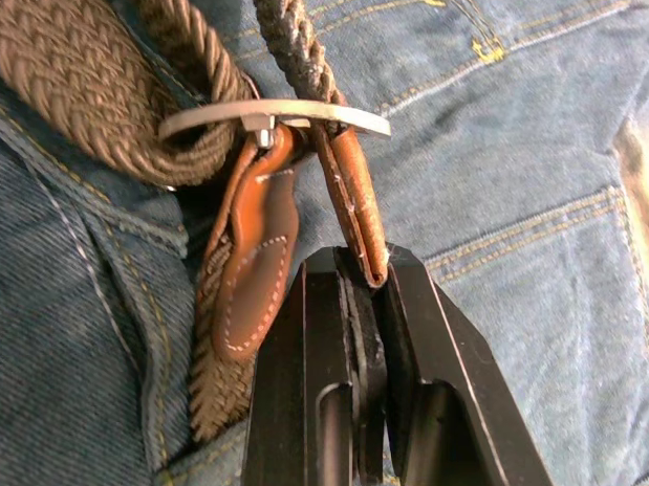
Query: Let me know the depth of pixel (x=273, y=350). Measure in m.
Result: roughly 0.06 meters
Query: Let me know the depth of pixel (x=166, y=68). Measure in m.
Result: roughly 0.10 meters
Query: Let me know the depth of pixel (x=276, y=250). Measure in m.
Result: roughly 0.10 meters
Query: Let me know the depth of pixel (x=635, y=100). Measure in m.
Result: roughly 0.23 meters
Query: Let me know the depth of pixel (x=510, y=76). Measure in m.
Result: roughly 0.19 meters
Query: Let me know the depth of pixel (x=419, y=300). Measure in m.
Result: roughly 0.07 meters
